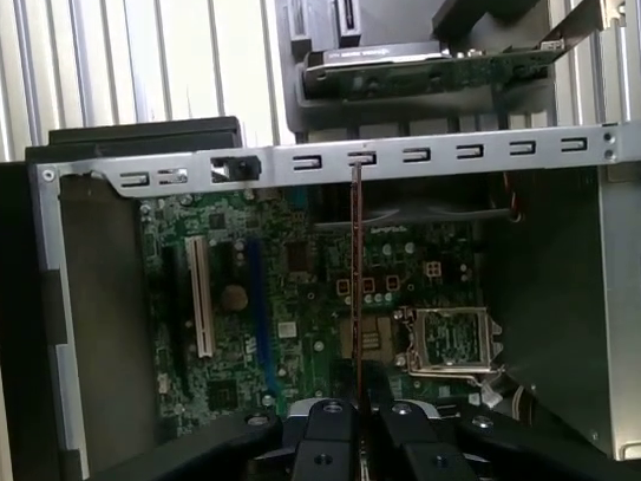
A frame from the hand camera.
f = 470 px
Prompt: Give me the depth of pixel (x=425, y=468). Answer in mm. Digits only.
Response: 88

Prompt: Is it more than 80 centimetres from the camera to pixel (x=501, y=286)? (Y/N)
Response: N

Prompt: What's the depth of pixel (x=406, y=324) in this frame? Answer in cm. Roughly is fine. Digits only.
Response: 35

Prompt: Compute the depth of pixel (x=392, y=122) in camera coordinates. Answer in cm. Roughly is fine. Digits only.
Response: 36

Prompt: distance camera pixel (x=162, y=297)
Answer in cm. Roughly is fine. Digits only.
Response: 34

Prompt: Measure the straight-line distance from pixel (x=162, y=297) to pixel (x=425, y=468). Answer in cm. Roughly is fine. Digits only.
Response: 29

